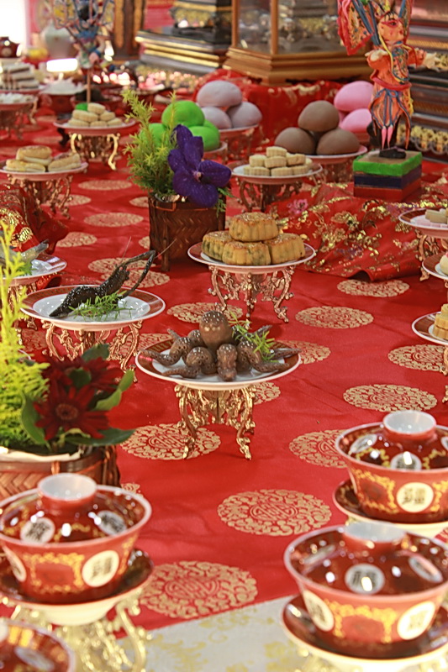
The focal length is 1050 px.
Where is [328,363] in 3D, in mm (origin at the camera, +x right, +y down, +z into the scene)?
(338, 89, 3396)

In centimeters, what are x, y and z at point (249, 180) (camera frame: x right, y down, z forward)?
(12, -72, 484)

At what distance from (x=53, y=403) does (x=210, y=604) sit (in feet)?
1.80

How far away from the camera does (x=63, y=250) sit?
4805 mm

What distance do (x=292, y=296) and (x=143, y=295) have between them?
33.0 inches

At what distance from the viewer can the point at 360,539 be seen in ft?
4.97

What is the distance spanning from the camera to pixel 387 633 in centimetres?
145

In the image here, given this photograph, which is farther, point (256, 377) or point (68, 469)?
point (256, 377)

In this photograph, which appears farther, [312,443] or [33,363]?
[312,443]

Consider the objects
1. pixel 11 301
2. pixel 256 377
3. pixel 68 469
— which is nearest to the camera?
pixel 68 469

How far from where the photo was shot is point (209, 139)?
5.26 meters

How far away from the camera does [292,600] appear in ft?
5.17

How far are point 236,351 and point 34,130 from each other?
5971 millimetres

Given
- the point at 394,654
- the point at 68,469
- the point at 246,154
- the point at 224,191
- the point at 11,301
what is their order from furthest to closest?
1. the point at 246,154
2. the point at 224,191
3. the point at 11,301
4. the point at 68,469
5. the point at 394,654

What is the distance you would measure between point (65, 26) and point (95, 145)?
1003 millimetres

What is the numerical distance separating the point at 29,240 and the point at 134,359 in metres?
0.63

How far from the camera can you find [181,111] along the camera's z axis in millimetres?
5047

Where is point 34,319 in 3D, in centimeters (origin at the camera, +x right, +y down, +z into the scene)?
(-68, -6, 373)

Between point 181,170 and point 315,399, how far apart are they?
1439mm

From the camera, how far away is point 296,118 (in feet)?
23.2

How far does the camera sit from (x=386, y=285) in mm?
4270

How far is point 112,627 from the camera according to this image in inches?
64.2
